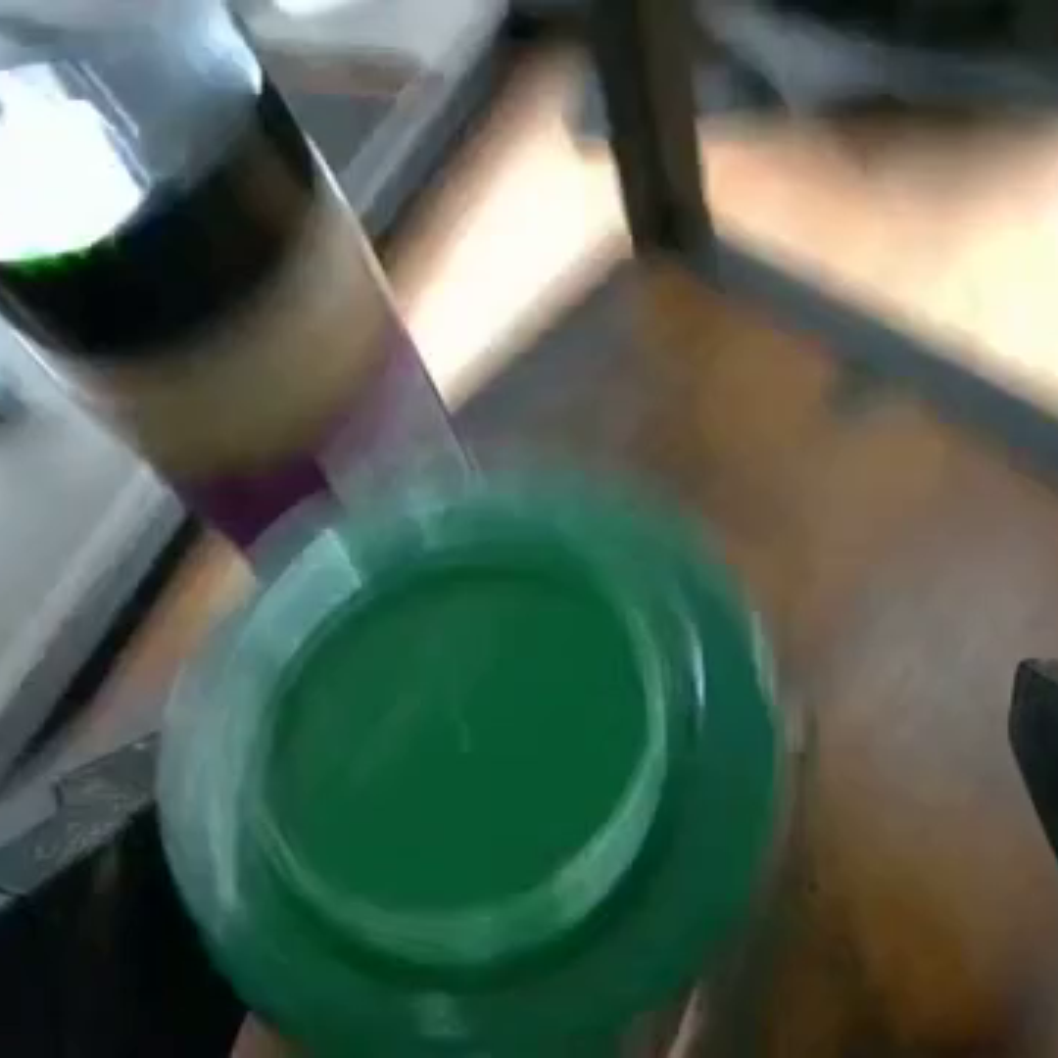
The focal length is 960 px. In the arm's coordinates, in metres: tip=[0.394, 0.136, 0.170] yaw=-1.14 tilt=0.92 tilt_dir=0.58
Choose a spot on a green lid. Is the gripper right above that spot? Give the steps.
Green lid: at (483, 768)
Going straight down, the gripper lands at: (726, 846)
Offset right in the image ~ -0.009 m
Offset up in the image ~ -0.021 m (measured parallel to the ground, though from here the point appears above the landing spot)
Image right, in the arm's axes = (cos(yaw), sin(yaw)) = (cos(-1.14), sin(-1.14)) = (0.418, -0.909)
Image up, in the arm's axes = (-sin(yaw), cos(yaw)) = (0.909, 0.418)
Move = offset right * image right + offset up * image up = -0.009 * (0.418, -0.909) + (-0.021) * (0.909, 0.418) = (-0.023, -0.001) m
Goal = tip + move = (0.394, 0.136) + (-0.023, -0.001) = (0.371, 0.135) m
Distance to move = sqrt((-0.023)**2 + (-0.001)**2) = 0.023 m
Lined up (within 0.02 m)? 0.023 >= 0.02, so no
